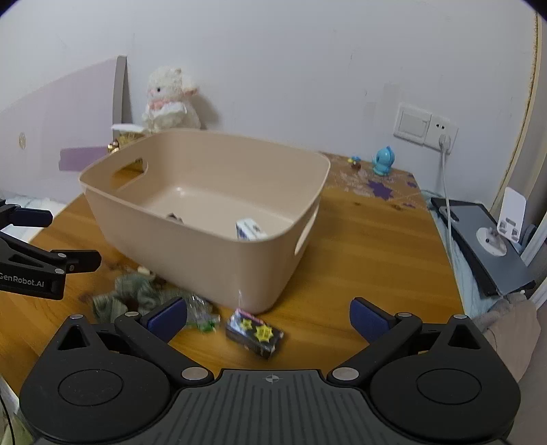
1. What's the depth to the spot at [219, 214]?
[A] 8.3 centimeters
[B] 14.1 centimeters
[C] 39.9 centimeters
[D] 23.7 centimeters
[C] 39.9 centimeters
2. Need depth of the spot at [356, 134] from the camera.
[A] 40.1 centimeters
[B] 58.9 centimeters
[B] 58.9 centimeters
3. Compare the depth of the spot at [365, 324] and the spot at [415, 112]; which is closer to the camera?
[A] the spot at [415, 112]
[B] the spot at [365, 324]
[B] the spot at [365, 324]
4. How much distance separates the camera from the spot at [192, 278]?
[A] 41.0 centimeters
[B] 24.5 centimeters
[B] 24.5 centimeters
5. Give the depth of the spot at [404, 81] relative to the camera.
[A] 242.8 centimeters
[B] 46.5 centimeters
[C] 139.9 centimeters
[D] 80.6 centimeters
[B] 46.5 centimeters
